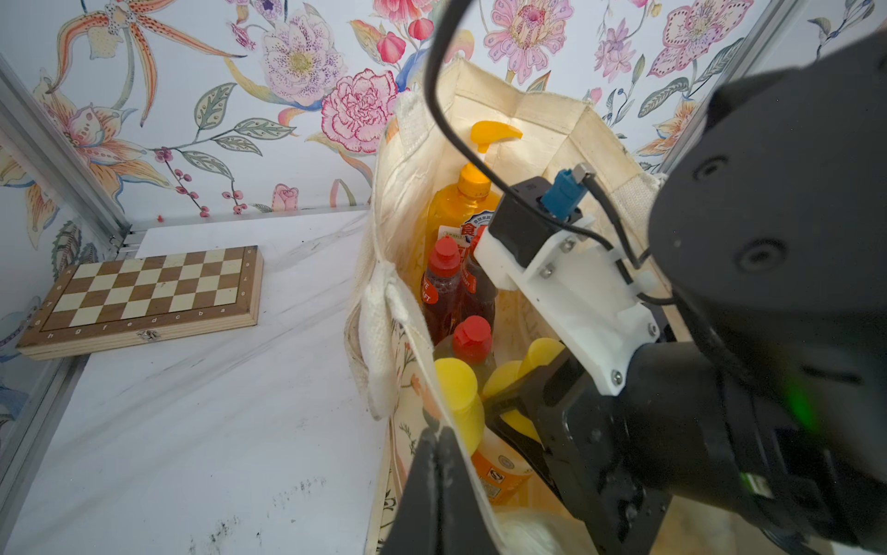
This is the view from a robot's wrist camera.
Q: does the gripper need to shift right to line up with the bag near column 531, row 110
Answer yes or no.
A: yes
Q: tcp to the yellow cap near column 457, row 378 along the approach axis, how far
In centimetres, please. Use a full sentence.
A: The forward distance from the fingertips along the gripper's axis to the yellow cap near column 457, row 378 is 7.2 centimetres.
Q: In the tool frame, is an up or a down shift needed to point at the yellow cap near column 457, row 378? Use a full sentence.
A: In the gripper frame, the vertical direction toward the yellow cap near column 457, row 378 is down.
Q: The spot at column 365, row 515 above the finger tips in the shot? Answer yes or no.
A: No.
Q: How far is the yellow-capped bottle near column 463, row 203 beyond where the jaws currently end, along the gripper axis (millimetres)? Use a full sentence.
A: In the pointing direction, the distance still to close between the jaws and the yellow-capped bottle near column 463, row 203 is 264 millimetres.
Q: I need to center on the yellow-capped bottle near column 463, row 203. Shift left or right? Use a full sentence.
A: In the photo, the yellow-capped bottle near column 463, row 203 is found to the right of the gripper.
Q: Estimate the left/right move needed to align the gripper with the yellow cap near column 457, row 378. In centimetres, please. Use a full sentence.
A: In the left-right direction, the yellow cap near column 457, row 378 is displaced from the claw by 1.1 centimetres right.
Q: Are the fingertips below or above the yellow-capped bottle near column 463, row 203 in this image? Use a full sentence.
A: The fingertips appear below the yellow-capped bottle near column 463, row 203 in the image.
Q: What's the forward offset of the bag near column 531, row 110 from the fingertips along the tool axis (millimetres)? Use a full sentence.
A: Moving straight along its axis, the tool tip reaches the level of the bag near column 531, row 110 after 274 millimetres.
